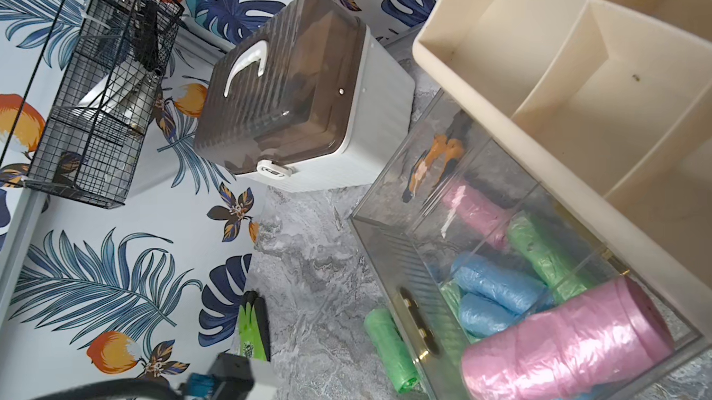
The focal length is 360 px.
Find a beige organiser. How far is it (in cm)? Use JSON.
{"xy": [674, 58], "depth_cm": 12.1}
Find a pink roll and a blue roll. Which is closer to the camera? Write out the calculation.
Pink roll: at (600, 338), depth ≈ 16.1 cm
Blue roll: at (508, 288), depth ≈ 36.5 cm
Comparison: 16.1 < 36.5
Closer: pink roll
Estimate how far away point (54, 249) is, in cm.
61.9
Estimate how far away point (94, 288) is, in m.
0.659
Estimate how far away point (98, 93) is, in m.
0.548
